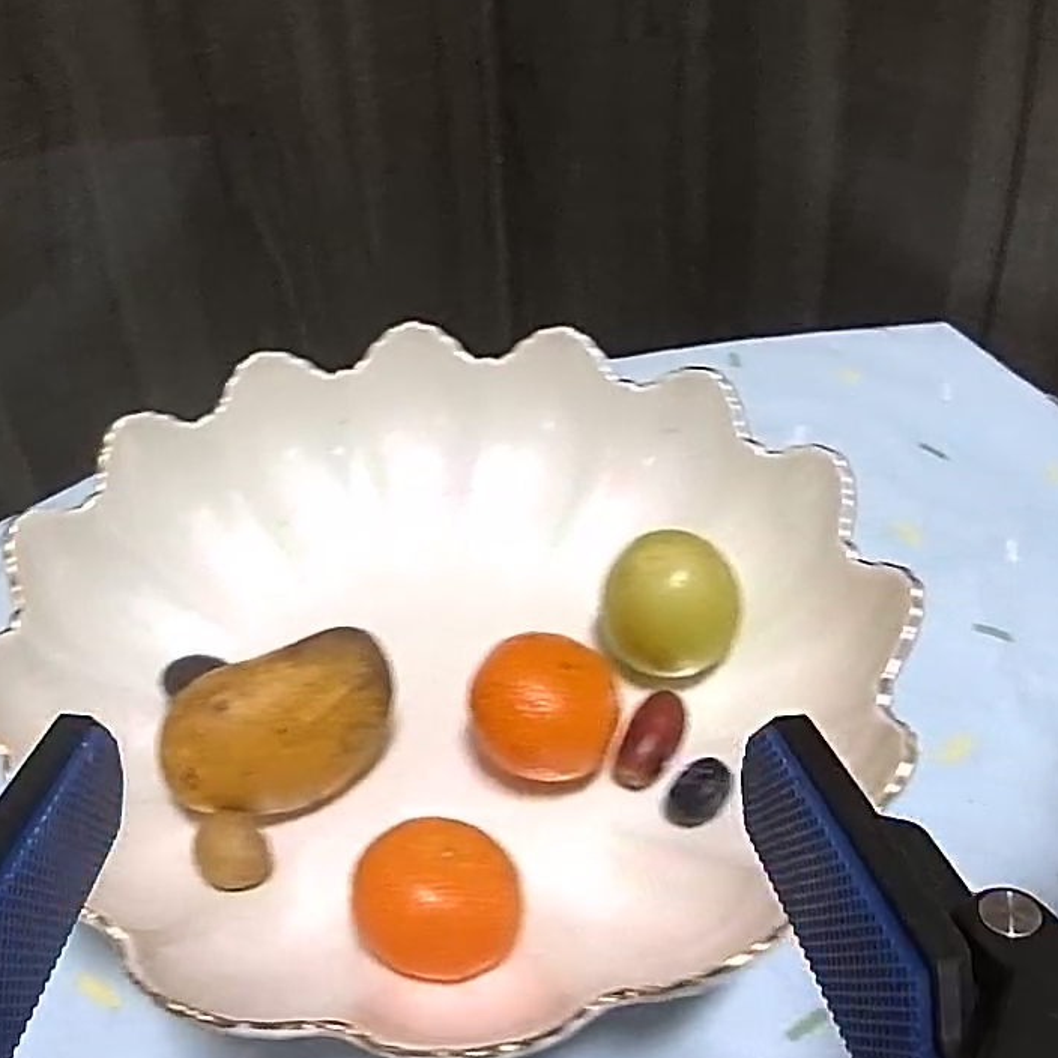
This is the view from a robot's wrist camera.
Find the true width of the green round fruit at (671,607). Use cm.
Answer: 4.6 centimeters
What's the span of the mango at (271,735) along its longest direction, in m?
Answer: 0.072 meters
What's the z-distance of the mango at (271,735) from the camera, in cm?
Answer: 25.0 centimeters
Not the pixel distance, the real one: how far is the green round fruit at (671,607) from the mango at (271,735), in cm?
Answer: 12.9 centimeters
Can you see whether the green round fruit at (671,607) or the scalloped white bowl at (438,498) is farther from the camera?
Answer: the scalloped white bowl
